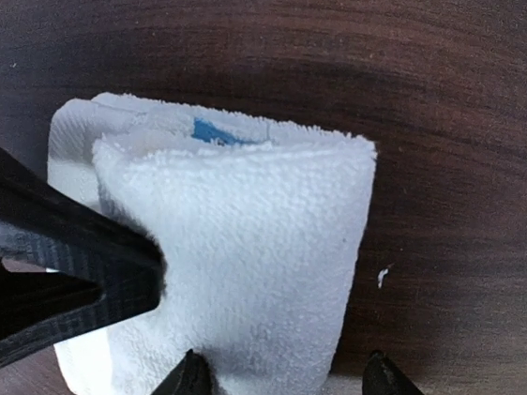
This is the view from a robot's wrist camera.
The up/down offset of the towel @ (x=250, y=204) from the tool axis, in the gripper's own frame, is 2.3 inches up.
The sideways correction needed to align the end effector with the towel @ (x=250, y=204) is 0.3 inches left.
